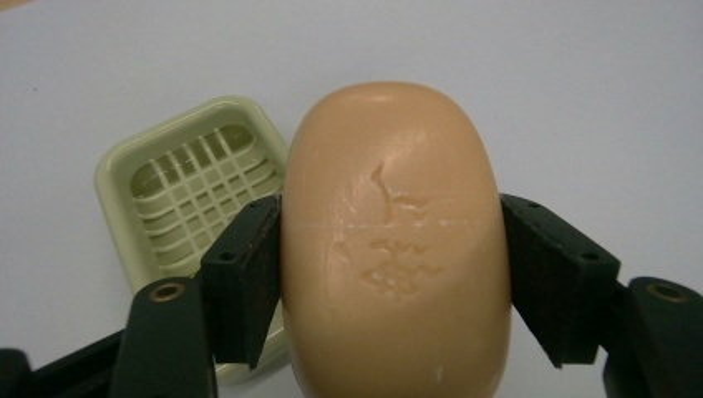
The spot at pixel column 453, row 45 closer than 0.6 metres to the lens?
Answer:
yes
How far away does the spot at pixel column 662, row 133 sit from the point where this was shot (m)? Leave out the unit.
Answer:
0.211
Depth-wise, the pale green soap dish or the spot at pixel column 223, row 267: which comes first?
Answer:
spot at pixel column 223, row 267
